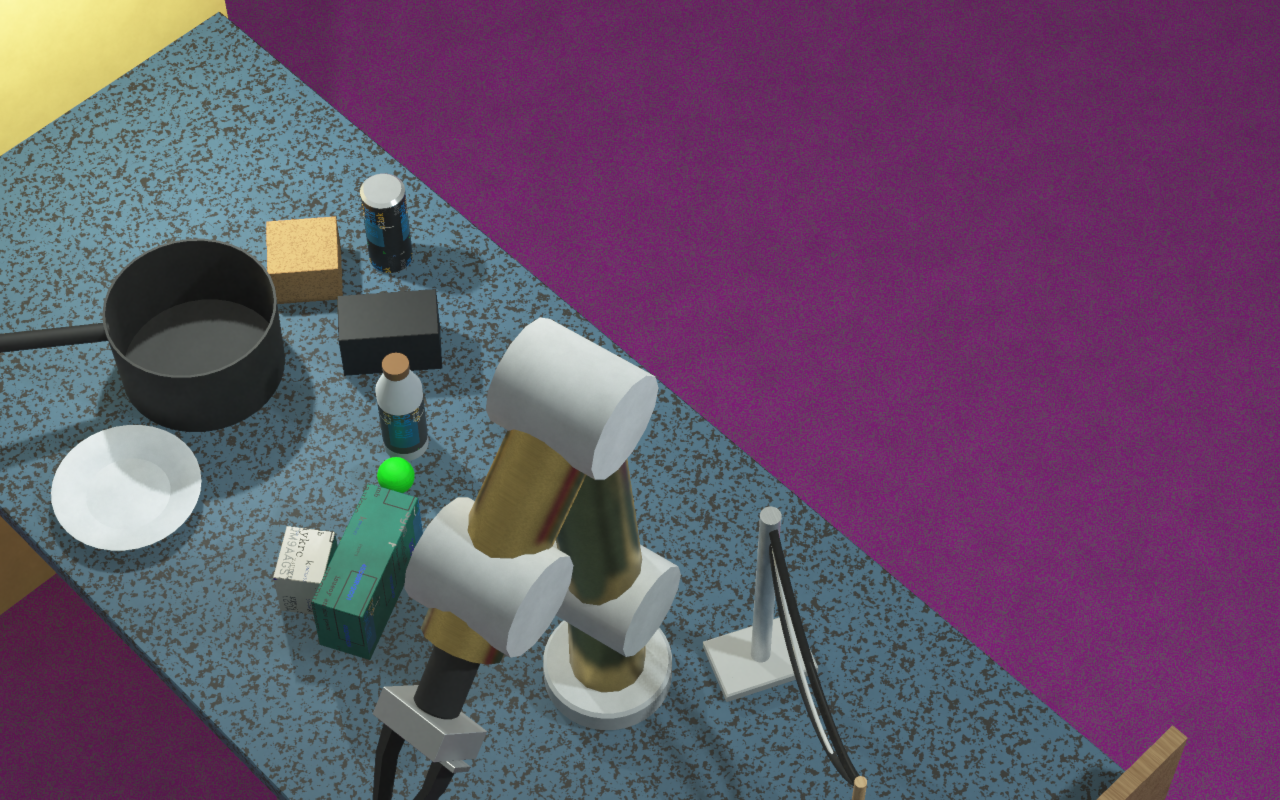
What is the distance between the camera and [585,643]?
9.018 feet

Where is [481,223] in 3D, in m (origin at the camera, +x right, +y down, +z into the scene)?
(-0.264, -0.294, 4.366)

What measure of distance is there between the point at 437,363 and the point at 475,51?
1.588m

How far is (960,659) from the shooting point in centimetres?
288.7

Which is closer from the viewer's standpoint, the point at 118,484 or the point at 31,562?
the point at 118,484

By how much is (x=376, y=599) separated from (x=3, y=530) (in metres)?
1.160

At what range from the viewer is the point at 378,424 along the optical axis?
3.066m

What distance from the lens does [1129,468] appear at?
13.411ft

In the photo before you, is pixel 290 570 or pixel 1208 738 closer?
pixel 290 570

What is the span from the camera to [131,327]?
311.9cm

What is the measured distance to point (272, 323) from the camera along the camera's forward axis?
118.45 inches

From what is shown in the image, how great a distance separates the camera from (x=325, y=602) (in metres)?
2.821

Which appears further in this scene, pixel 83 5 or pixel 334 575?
pixel 83 5

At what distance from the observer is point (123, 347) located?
3107mm

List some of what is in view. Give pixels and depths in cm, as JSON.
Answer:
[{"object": "box", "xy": [389, 330], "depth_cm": 305.4}]

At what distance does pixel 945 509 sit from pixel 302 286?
1.295m

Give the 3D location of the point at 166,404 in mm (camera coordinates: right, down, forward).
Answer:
(-545, 5, 3017)

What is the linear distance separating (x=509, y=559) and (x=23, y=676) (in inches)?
67.69
